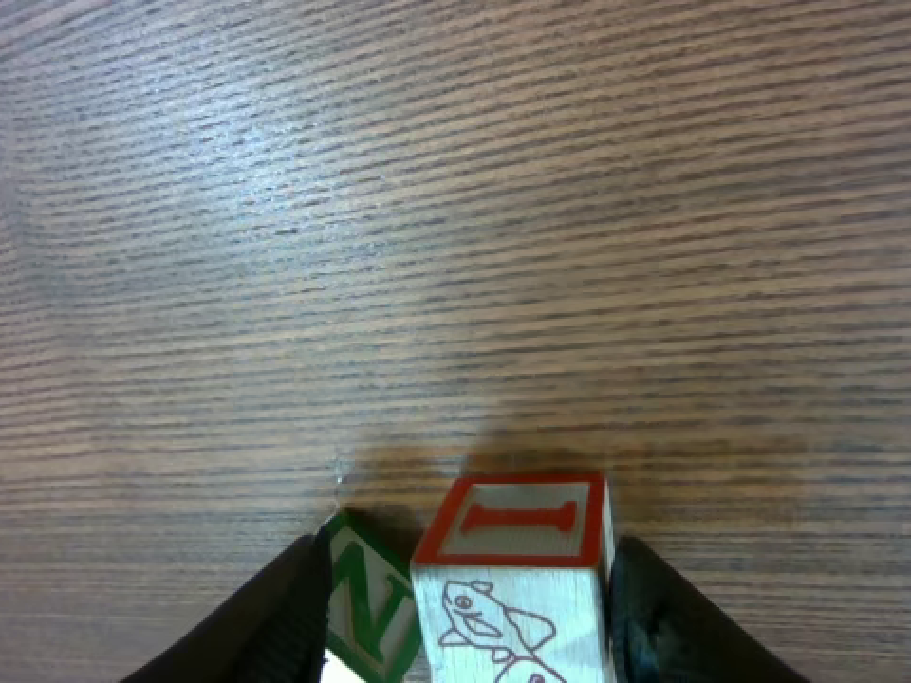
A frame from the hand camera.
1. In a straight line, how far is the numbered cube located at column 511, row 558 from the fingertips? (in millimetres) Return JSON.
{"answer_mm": 7}
